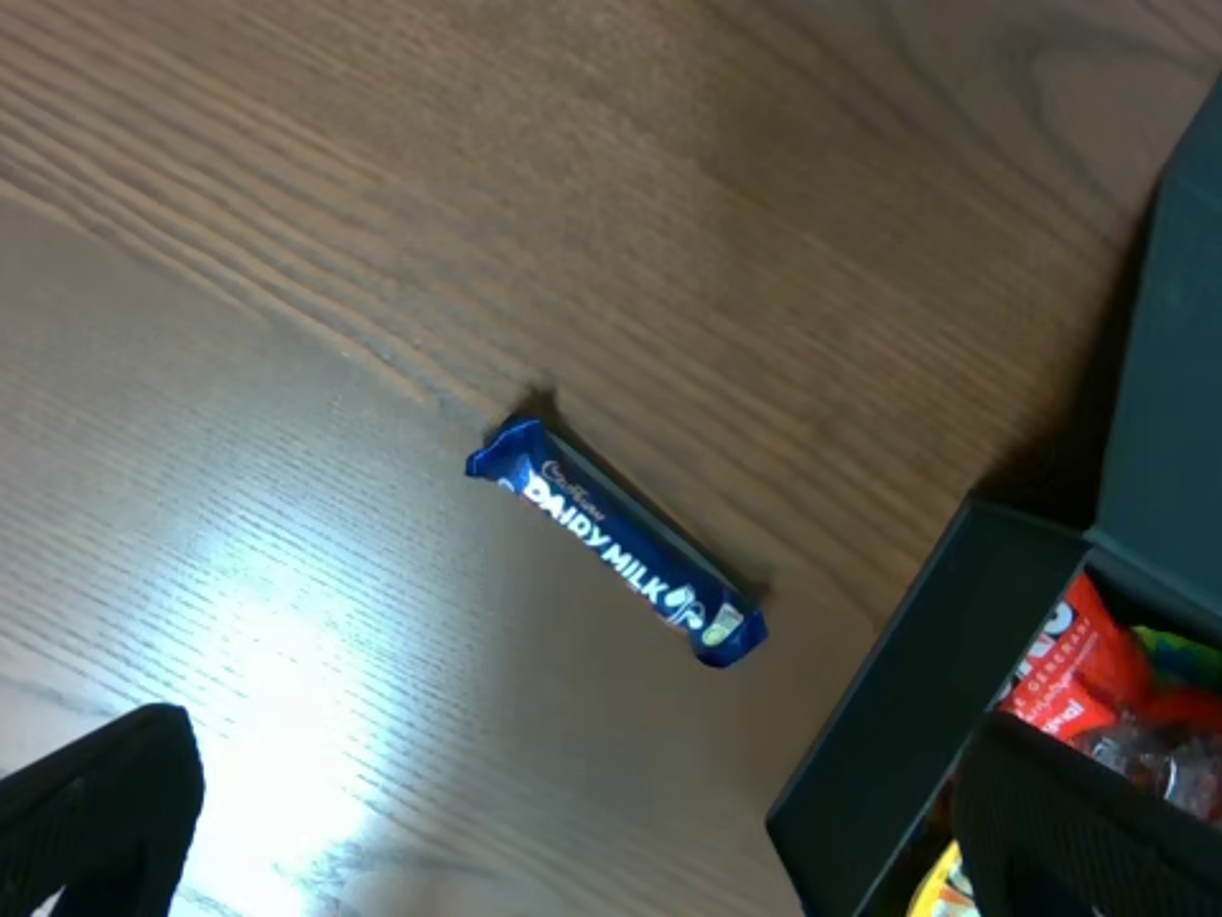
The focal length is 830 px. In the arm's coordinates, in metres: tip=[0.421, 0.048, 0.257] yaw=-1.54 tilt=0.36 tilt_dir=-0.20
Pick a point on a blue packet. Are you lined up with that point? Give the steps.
Blue packet: at (528, 459)
Where the gripper would land: (517, 479)
Error right in the picture ≈ 0.004 m
Error up in the picture ≈ 0.008 m
Picture right, in the arm's axes = (cos(yaw), sin(yaw)) = (cos(-1.54), sin(-1.54)) = (0.031, -1.000)
Picture up, in the arm's axes = (-sin(yaw), cos(yaw)) = (1.000, 0.031)
Move = error right · picture right + error up · picture up = 0.004 · (0.031, -1.000) + 0.008 · (1.000, 0.031) = (0.008, -0.004) m
Target = tip + move = (0.421, 0.048) + (0.008, -0.004) = (0.429, 0.044) m
Distance to move = √(0.008² + (-0.004)²) = 0.009 m
Lined up (within 0.02 m)? 0.009 < 0.02, so yes
